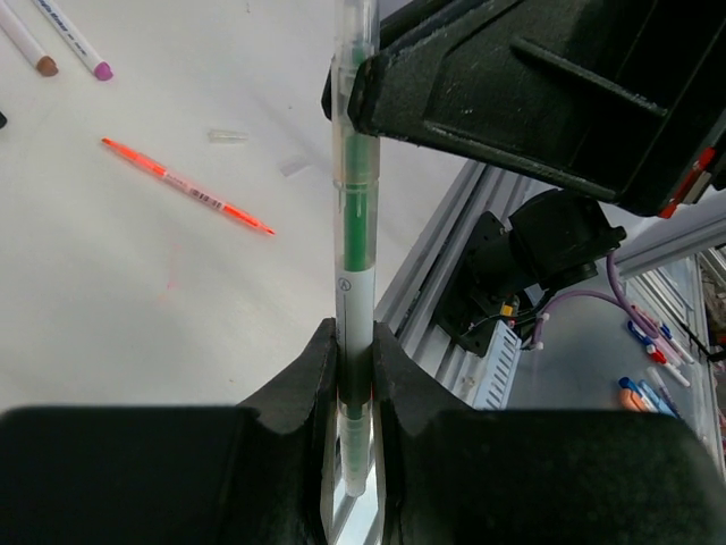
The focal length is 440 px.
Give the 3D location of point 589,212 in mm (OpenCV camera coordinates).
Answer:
(196, -56, 383)

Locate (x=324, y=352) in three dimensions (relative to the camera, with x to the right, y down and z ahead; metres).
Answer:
(-0.010, 0.019, 0.112)

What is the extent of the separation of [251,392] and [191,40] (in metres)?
0.32

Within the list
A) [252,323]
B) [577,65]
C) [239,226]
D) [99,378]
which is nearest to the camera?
[577,65]

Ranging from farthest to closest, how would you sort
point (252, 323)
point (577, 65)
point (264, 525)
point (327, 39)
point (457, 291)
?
1. point (327, 39)
2. point (457, 291)
3. point (252, 323)
4. point (577, 65)
5. point (264, 525)

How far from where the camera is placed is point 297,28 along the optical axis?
1.631ft

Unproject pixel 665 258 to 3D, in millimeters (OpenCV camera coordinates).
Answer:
(483, -30, 702)

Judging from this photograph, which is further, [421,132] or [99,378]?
[99,378]

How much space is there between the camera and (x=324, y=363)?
0.10 m

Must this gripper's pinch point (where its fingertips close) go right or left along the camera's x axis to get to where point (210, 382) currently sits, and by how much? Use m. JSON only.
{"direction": "left", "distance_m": 0.100}

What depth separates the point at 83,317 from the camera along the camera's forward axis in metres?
0.26

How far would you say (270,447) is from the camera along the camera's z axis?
1.71 inches

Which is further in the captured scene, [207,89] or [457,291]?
[457,291]

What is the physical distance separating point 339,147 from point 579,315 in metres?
0.60

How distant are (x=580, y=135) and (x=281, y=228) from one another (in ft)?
0.95

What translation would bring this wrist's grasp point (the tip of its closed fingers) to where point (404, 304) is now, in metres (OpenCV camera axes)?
(0.040, 0.008, 0.279)

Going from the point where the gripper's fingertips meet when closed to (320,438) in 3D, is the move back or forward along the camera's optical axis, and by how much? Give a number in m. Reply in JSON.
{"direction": "back", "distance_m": 0.070}

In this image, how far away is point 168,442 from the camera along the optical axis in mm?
33

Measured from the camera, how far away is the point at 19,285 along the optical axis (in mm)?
251

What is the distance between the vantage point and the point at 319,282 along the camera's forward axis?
1.230 feet

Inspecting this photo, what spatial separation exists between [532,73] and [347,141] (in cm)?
4.3

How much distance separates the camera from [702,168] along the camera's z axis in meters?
0.11

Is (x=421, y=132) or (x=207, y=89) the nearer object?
(x=421, y=132)

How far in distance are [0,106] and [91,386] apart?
192 millimetres

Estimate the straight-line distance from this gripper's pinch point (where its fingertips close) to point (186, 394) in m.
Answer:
0.18

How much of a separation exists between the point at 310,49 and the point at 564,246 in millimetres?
348

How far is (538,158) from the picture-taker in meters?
0.11
